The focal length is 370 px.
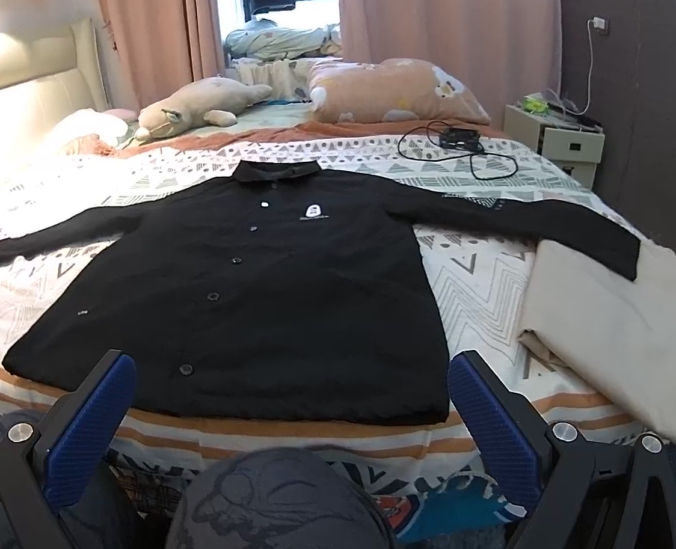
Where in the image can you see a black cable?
(473, 168)

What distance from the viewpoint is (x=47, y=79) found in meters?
1.169

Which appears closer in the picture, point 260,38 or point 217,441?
point 217,441

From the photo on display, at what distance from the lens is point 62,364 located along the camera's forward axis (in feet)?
1.004

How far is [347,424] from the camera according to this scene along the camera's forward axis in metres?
0.305

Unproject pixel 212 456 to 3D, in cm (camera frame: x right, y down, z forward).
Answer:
(-10.9, 17.0, 30.7)

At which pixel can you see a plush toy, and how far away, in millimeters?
(195, 109), 1327 millimeters

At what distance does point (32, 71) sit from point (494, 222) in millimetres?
1814

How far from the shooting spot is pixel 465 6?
4.970 feet

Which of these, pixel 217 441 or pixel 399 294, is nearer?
pixel 217 441

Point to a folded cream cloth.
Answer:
(622, 322)

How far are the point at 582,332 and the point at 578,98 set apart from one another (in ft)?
6.124

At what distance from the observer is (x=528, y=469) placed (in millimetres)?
71

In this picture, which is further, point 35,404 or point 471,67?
point 471,67

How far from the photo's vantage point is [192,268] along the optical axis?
48.6 centimetres

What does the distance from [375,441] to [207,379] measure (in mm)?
159

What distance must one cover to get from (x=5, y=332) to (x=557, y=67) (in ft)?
7.863

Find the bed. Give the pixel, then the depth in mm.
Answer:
(478, 292), 436 mm

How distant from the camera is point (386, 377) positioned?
32.4 centimetres

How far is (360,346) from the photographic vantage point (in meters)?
0.357

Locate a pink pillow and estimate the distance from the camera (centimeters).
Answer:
(394, 91), 122.2 centimeters

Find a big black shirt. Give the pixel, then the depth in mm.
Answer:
[249,286], 441 mm

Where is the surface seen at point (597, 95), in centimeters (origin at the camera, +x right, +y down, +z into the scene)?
(133.2, -83.8, 141.2)
